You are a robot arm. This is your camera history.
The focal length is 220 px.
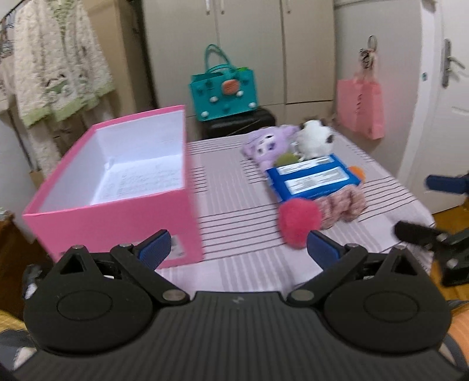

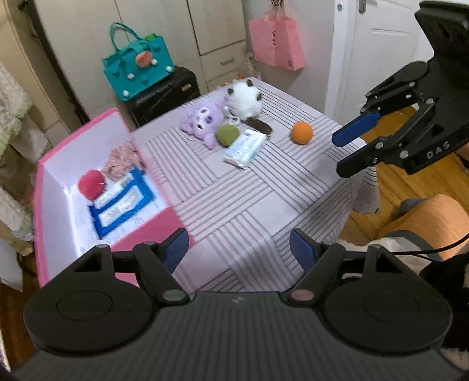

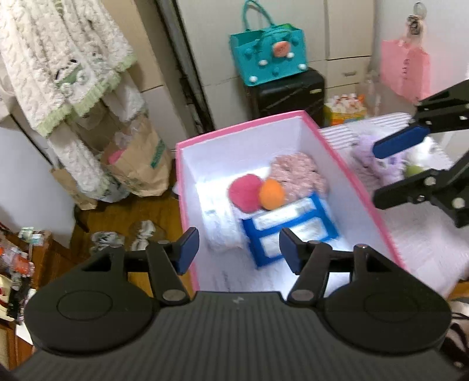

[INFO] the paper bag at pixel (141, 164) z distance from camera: 94 cm
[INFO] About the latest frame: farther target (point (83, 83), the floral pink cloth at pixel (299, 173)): point (83, 83)
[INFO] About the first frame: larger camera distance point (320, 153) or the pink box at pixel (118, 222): point (320, 153)
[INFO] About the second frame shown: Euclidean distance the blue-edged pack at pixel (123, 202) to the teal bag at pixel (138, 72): 73 cm
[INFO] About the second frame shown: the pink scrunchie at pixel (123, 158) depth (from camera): 37 cm
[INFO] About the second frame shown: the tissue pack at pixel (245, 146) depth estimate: 38 cm
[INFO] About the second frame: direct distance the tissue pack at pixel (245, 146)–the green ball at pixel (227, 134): 4 cm
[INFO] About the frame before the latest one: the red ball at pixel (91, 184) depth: 35 cm
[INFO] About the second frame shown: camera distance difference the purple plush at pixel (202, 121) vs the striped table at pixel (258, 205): 8 cm
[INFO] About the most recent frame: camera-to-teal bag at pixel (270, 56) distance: 76 cm
